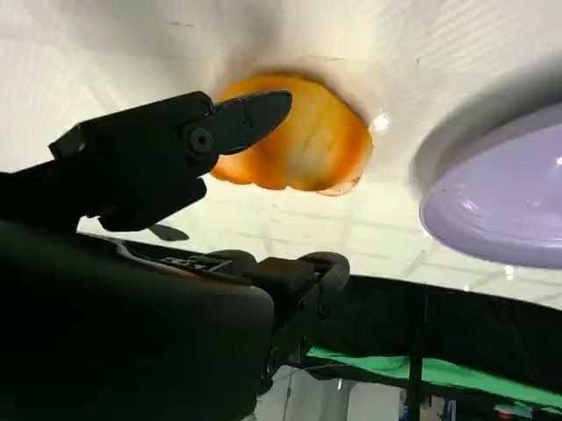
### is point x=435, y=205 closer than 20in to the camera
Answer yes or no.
yes

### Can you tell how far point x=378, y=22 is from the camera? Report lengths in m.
0.140m or so.

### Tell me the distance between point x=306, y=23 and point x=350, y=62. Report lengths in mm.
Looks like 28mm.

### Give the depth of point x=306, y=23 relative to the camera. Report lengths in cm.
About 14.8cm.

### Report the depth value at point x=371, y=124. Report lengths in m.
Point x=371, y=124 sits about 0.197m away.

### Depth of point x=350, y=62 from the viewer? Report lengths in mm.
Its depth is about 161mm.

